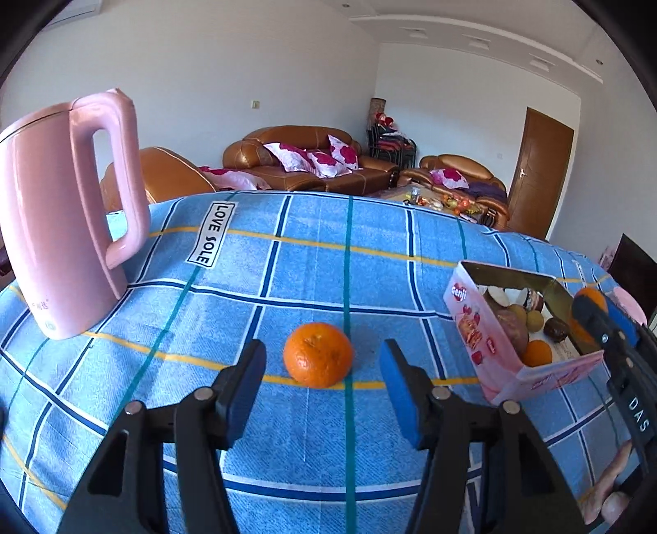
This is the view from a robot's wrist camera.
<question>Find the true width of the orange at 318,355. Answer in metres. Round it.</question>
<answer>about 0.05 m</answer>
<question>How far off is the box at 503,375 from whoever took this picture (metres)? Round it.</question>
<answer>about 0.14 m</answer>
